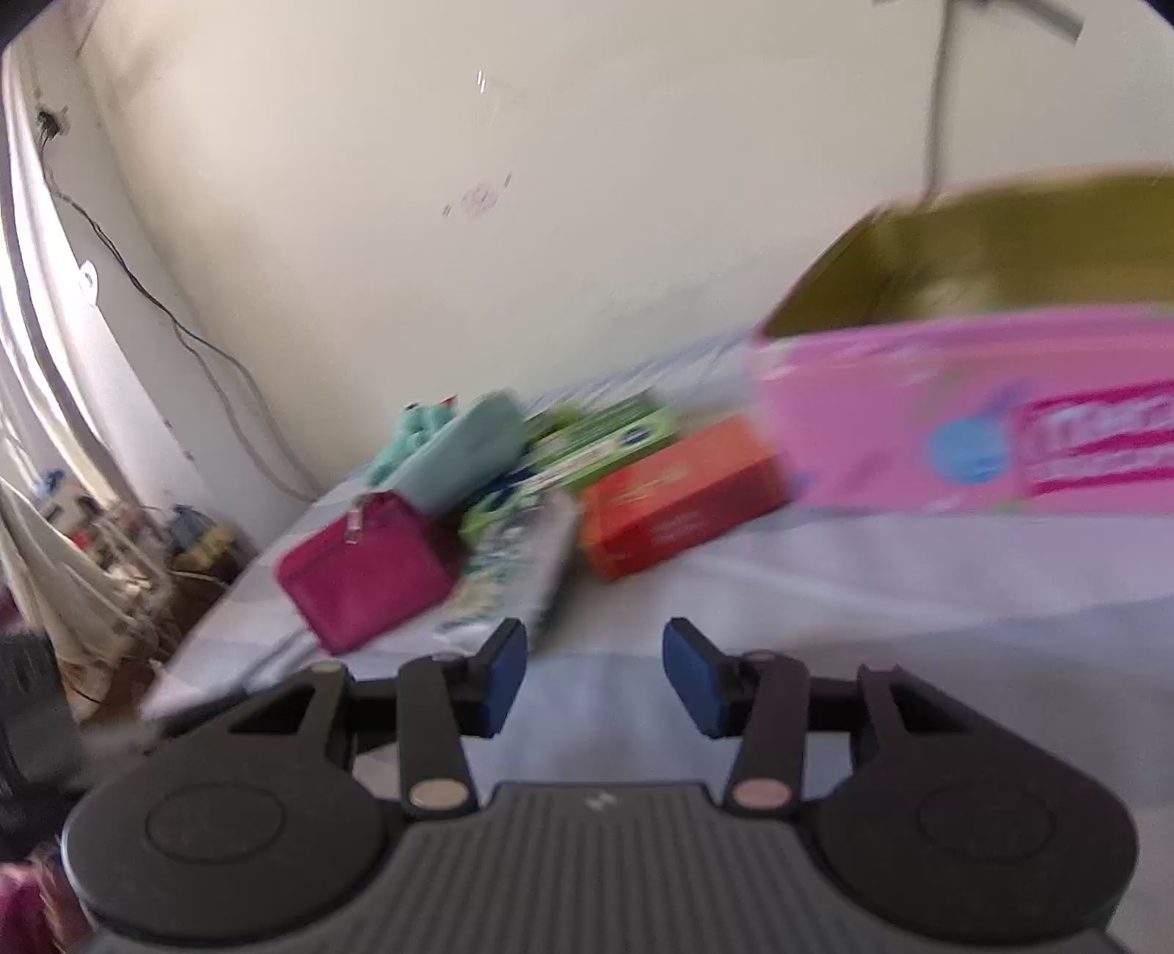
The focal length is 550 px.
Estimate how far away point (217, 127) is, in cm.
45.6
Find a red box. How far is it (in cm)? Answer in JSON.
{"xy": [676, 492], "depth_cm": 23.6}
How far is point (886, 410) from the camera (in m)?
0.160
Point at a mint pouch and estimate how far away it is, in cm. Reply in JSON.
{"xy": [463, 448], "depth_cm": 32.8}
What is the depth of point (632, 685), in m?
0.194
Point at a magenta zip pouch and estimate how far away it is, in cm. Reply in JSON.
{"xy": [367, 573], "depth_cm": 29.4}
